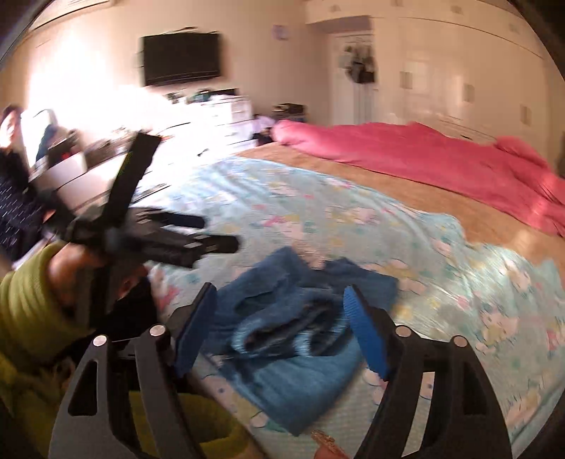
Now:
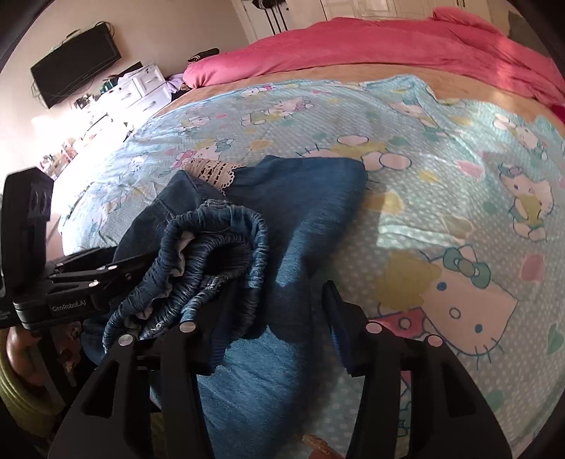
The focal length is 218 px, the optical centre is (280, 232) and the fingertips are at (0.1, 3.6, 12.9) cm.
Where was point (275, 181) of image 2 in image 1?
[349, 278]
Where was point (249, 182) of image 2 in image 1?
[331, 271]
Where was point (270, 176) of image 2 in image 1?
[346, 274]
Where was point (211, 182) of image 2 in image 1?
[305, 262]
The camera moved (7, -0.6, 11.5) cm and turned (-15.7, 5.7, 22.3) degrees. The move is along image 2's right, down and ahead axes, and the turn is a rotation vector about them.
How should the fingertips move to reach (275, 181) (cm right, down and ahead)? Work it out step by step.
Match in image 1: (349, 278)
Lens distortion: too large to triangulate
Estimated depth: about 17.6 cm
Right of the camera = (x - centre x) * depth / focal length = (275 - 280) * 17.6 / 218 = -0.4 cm
Down from the camera = (y - centre y) * depth / focal length = (181 - 232) * 17.6 / 218 = -4.1 cm
Offset = (right, down, depth) - fingertips = (-0.4, -4.1, 17.6) - (0.1, 3.6, 12.9) = (-0.5, -7.7, 4.7) cm
Between the fingers? no
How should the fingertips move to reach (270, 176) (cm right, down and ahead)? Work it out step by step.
Match in image 1: (346, 274)
Lens distortion: too large to triangulate
Estimated depth: about 18.1 cm
Right of the camera: about -0.8 cm
Down from the camera: about -4.8 cm
Offset = (right, down, depth) - fingertips = (-0.8, -4.8, 18.1) - (0.1, 3.6, 12.9) = (-0.9, -8.4, 5.2) cm
Between the fingers? no
